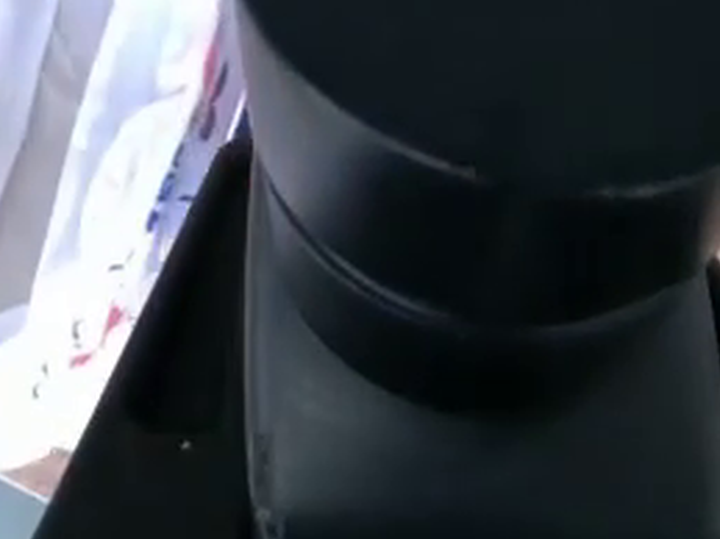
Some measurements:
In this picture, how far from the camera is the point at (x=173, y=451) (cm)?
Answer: Maybe 8 centimetres.
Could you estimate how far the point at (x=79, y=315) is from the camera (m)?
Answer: About 0.31 metres from the camera.
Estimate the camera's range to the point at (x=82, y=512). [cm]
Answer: The depth is 8 centimetres.
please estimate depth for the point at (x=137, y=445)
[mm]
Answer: The depth is 81 millimetres.
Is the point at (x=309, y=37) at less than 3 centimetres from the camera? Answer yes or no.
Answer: No
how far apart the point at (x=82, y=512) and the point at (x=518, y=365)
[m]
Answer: Somewhere around 0.04 metres.
